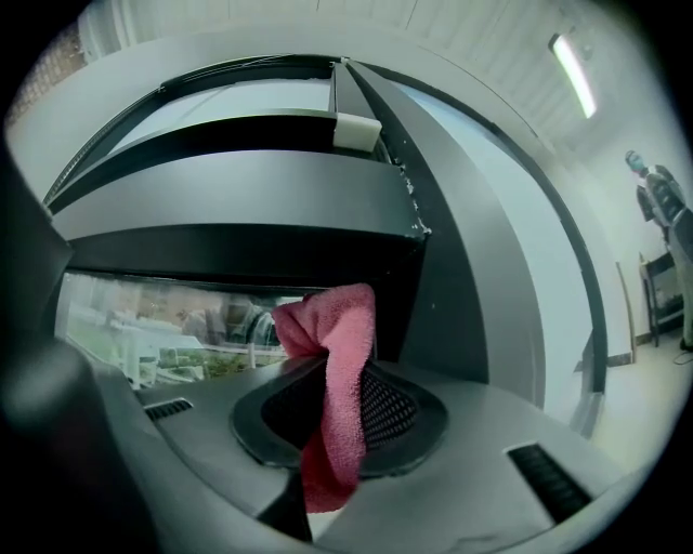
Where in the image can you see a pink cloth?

<331, 373>

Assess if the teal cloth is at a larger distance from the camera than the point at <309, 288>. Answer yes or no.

I don't see any teal cloth in this image.

